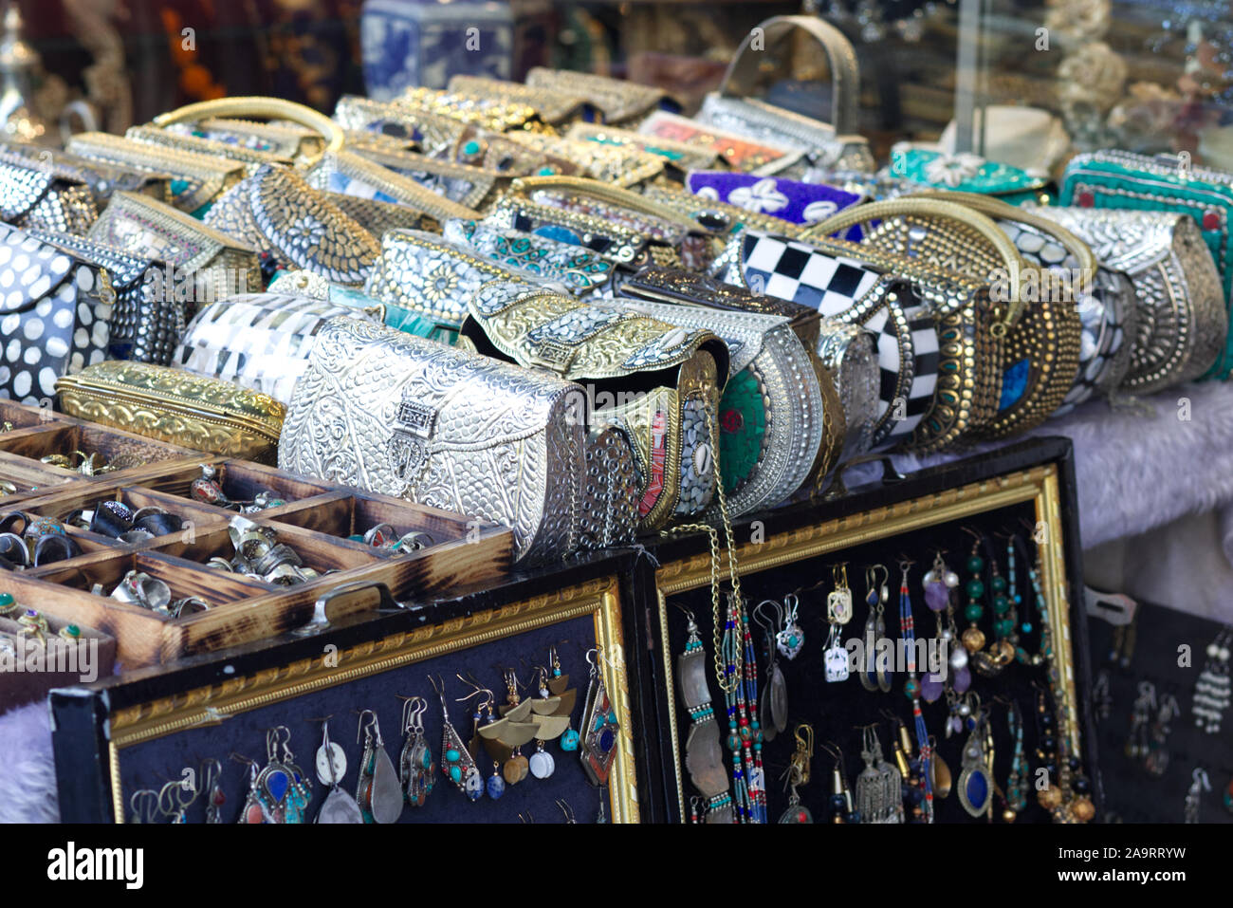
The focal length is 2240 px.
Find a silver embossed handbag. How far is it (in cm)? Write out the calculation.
Position in the image: (442, 432)
Opposite edges: (299, 382), (584, 481)
Size in the image = √((584 - 299)² + (481 - 382)²) = 302 px
Real size ≈ 16.5 cm
Depth = focal length · real size / size in the image = 2240 · 16.5 / 302 = 122.4 cm
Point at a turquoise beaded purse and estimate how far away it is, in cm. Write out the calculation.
Position in the image: (966, 176)
Opposite edges: (891, 158), (1052, 194)
Size in the image = √((1052 - 891)² + (194 - 158)²) = 165 px
Real size ≈ 13.6 cm
Depth = focal length · real size / size in the image = 2240 · 13.6 / 165 = 184.6 cm
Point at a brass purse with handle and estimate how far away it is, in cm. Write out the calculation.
Position in the image: (1014, 298)
Opposite edges: (903, 198), (1068, 391)
Size in the image = √((1068 - 903)² + (391 - 198)²) = 254 px
Real size ≈ 16.8 cm
Depth = focal length · real size / size in the image = 2240 · 16.8 / 254 = 148.2 cm
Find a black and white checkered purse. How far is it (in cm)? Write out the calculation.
Position in the image: (852, 307)
Opposite edges: (744, 231), (936, 389)
Size in the image = √((936 - 744)² + (389 - 231)²) = 249 px
Real size ≈ 15.7 cm
Depth = focal length · real size / size in the image = 2240 · 15.7 / 249 = 141.2 cm
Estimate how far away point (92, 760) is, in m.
1.05
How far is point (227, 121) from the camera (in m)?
1.96
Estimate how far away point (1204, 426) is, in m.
1.66
